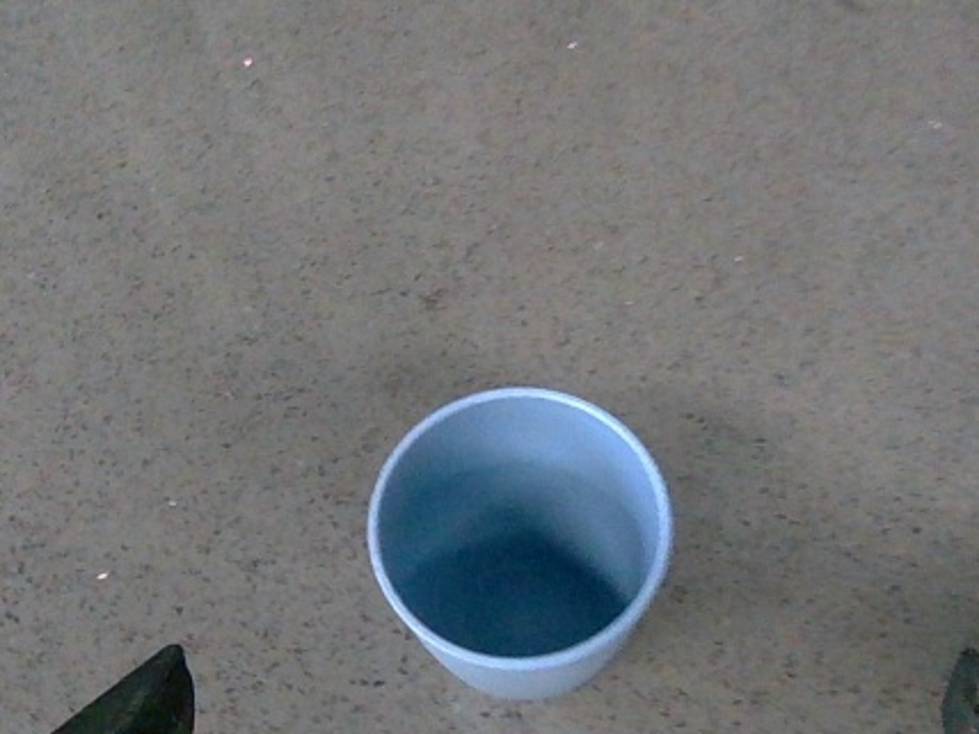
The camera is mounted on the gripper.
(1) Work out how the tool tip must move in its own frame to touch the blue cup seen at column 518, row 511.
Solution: 0.6 cm right, then 8.9 cm down, then 18.2 cm forward
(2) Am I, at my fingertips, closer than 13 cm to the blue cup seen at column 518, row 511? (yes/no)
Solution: no
